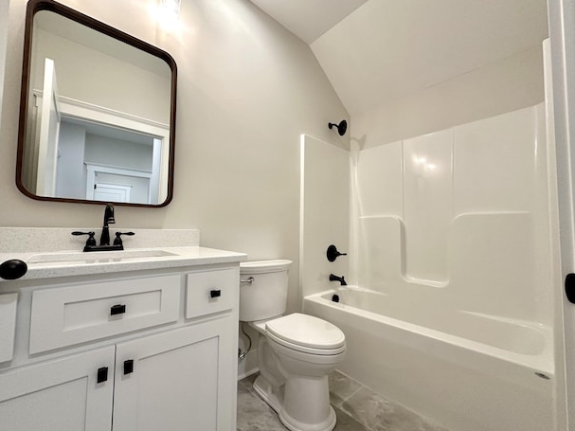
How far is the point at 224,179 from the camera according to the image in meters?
1.55

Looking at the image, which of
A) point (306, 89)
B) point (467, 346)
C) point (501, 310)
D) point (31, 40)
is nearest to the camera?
point (31, 40)

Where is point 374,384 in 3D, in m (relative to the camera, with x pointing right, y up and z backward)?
(0.54, -1.05, -1.51)

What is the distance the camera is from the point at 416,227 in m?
2.00

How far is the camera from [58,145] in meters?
1.03

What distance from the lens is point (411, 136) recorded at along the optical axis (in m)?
2.10

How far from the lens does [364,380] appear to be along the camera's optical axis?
156 cm

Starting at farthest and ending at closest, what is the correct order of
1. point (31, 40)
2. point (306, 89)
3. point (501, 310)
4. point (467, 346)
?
point (306, 89), point (501, 310), point (467, 346), point (31, 40)

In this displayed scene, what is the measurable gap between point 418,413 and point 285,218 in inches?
55.5

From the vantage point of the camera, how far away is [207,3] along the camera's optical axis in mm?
1505

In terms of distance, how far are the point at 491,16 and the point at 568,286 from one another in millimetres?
1958

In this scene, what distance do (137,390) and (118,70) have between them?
139cm

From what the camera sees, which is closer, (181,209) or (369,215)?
(181,209)

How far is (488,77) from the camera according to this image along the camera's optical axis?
5.77 ft

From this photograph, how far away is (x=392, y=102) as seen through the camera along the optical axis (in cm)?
224

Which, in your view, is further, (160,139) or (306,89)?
(306,89)

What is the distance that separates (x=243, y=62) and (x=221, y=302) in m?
1.59

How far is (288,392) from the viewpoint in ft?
4.15

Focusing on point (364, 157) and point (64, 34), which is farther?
point (364, 157)

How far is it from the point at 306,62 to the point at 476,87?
1.32 m

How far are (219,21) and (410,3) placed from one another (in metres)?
1.29

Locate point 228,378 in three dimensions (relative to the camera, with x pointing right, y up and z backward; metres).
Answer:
(-0.24, -0.67, -0.97)

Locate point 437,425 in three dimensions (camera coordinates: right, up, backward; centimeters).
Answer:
(77, -109, -125)
